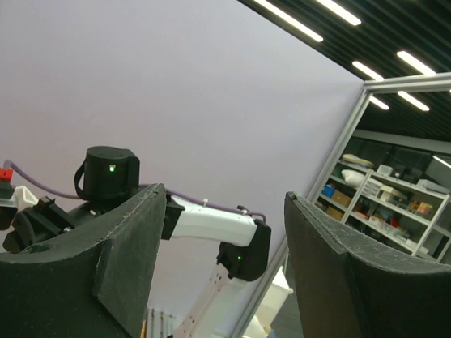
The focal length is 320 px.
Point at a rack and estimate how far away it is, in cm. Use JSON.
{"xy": [431, 225], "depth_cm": 412.6}
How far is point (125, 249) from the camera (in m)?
0.09
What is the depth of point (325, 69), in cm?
95.0
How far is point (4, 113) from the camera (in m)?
0.81
